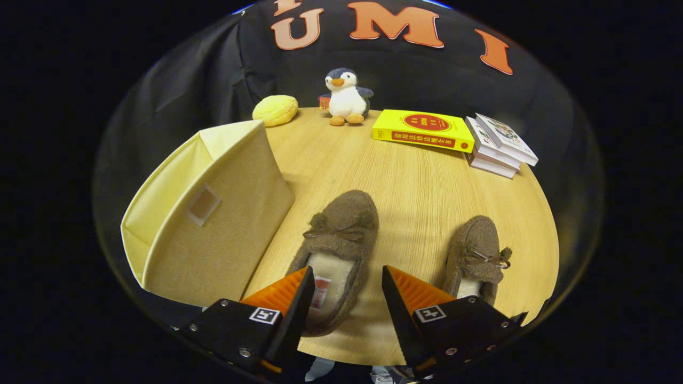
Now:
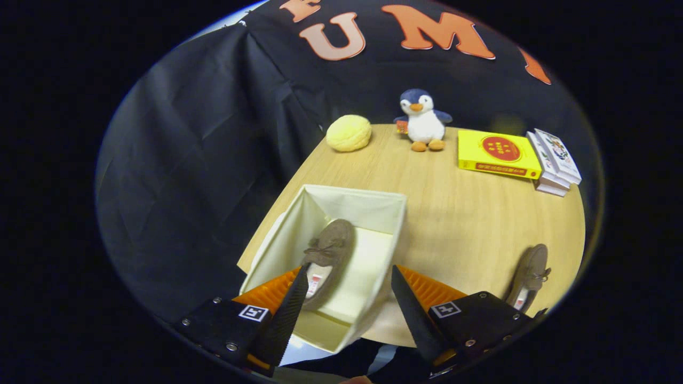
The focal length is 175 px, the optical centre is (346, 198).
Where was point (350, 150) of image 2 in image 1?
[271, 125]
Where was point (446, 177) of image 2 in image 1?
[356, 146]
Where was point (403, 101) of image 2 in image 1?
[327, 78]
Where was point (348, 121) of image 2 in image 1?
[275, 98]
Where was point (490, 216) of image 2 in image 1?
[404, 182]
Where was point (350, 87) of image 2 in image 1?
[294, 74]
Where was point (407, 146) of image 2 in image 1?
[326, 121]
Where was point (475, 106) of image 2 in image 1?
[411, 91]
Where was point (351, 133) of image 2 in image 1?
[274, 107]
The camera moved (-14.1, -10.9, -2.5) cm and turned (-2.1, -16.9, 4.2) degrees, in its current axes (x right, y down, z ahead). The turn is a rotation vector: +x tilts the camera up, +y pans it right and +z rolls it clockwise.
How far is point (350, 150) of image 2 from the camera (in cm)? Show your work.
In image 1: (271, 125)
Lens distortion: too large to triangulate
Estimated depth ≈ 60.6 cm
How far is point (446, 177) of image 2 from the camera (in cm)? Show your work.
In image 1: (356, 146)
Lens distortion: too large to triangulate
Estimated depth ≈ 42.2 cm
